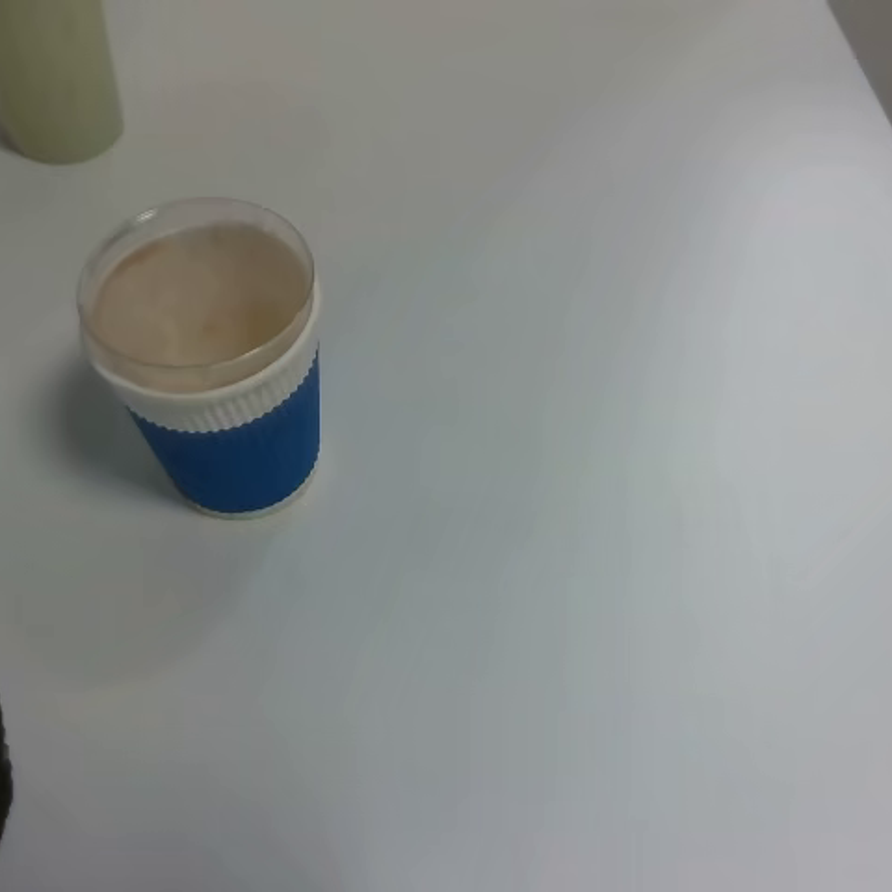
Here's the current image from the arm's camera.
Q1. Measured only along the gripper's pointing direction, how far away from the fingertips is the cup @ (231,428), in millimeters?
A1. About 223 millimeters

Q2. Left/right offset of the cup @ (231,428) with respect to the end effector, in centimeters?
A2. 6.7 centimeters to the left

